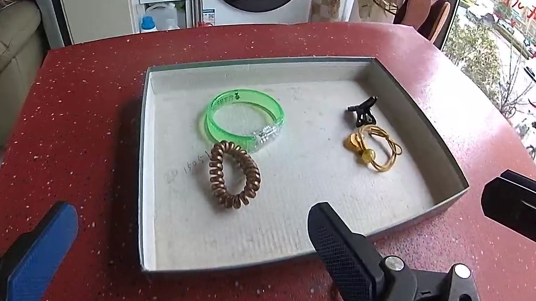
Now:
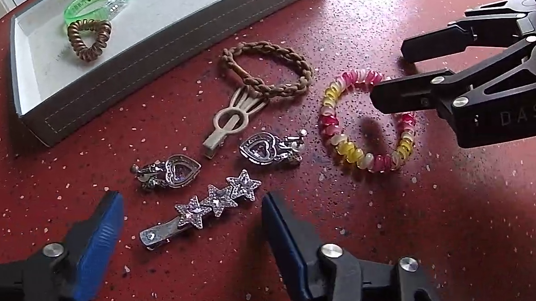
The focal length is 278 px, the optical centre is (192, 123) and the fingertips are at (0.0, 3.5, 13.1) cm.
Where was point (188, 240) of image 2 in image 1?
out of view
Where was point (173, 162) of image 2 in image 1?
out of view
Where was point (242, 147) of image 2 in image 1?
out of view
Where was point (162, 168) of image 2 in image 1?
out of view
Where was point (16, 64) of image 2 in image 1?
[143, 168]
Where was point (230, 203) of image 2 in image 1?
out of view
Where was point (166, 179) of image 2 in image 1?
out of view
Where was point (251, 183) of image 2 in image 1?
out of view
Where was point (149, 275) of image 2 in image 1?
out of view
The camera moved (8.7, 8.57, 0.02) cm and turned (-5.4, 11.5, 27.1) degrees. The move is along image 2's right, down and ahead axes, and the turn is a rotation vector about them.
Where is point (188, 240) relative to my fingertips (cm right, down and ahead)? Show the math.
Match in image 1: out of view, so can't triangulate
Depth by eye ≈ 12.4 cm
Right of the camera ≈ -0.2 cm
Down from the camera ≈ 5.5 cm
From the fingertips = (right, down, depth) - fingertips = (-0.2, 5.5, 12.4) - (0.0, 3.5, 13.1) = (-0.2, 2.0, -0.7) cm
Would closing now pinch that exact spot? no
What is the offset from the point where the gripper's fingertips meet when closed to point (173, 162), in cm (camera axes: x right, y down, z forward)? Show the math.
Match in image 1: out of view, so can't triangulate
Depth by eye ≈ 14.5 cm
Right of the camera = (x - centre x) · depth / focal length = (173 - 192) · 14.5 / 278 = -1.0 cm
Down from the camera = (y - centre y) · depth / focal length = (162 - 123) · 14.5 / 278 = 2.0 cm
From the fingertips = (right, down, depth) - fingertips = (-1.0, 2.0, 14.5) - (0.0, 3.5, 13.1) = (-1.0, -1.5, 1.4) cm
Would closing now pinch that exact spot? no
